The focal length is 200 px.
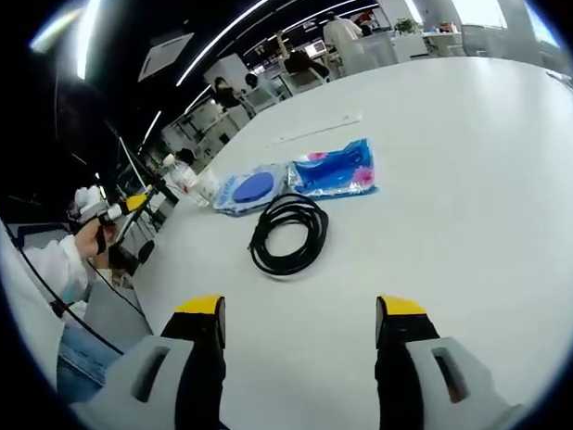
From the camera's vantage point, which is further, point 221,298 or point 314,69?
point 314,69

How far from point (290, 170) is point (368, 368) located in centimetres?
29.3

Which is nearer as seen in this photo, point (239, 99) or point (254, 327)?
point (254, 327)

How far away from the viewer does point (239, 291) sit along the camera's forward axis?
246 millimetres

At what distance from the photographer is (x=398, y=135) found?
0.27 metres

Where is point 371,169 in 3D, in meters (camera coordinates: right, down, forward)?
(0.115, -0.062, 0.244)

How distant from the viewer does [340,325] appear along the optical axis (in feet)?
0.50

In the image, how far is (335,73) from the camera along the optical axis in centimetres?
230.2

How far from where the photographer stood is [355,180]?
25.1 cm

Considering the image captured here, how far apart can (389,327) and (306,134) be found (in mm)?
473

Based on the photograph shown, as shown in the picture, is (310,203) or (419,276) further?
(310,203)

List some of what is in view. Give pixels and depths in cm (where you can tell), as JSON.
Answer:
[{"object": "packs", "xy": [336, 169], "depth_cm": 27.7}, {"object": "cable", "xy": [288, 235]}]

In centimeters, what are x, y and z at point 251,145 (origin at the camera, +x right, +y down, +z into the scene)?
(-12.8, -25.3, 67.3)

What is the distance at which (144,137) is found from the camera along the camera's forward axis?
4054 mm

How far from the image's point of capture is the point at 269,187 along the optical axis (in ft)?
1.19

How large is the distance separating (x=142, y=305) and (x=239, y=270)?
388 mm

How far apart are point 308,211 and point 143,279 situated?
0.59 meters

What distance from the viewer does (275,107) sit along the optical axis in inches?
39.11
